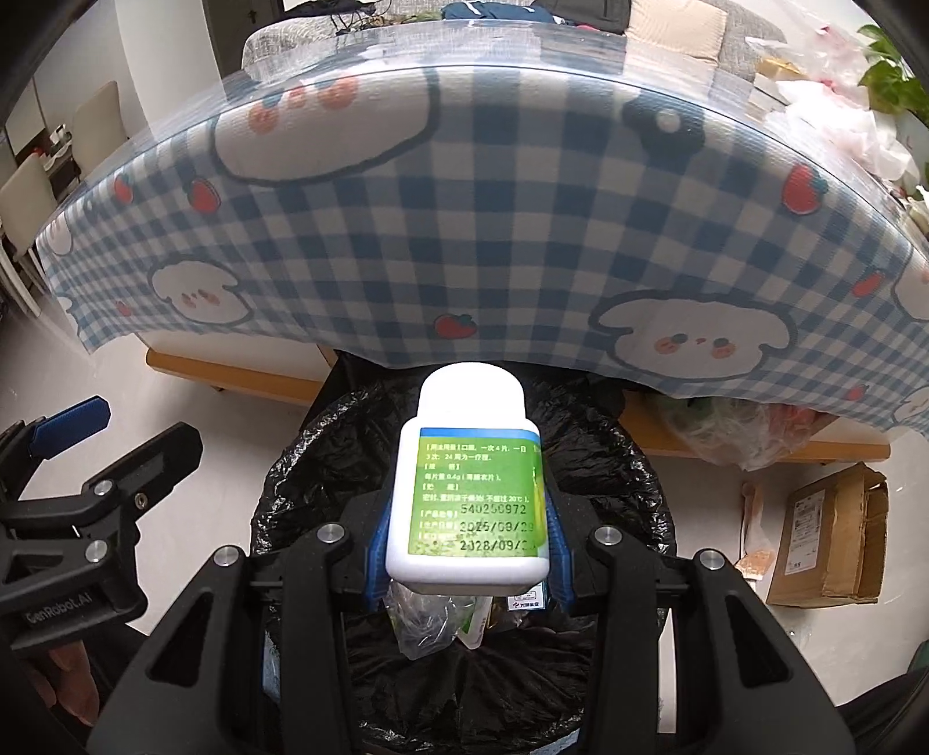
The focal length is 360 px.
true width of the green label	1.3 inches
